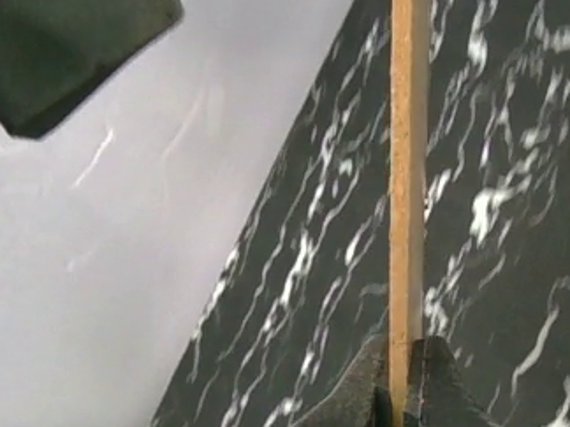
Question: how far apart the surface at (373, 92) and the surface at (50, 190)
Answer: Around 11.0 inches

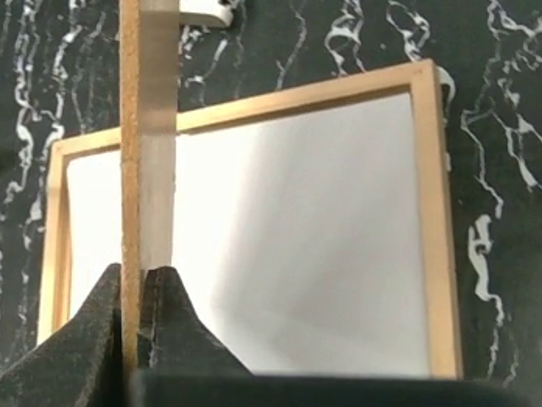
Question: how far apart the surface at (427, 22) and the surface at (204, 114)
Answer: Around 6.9 inches

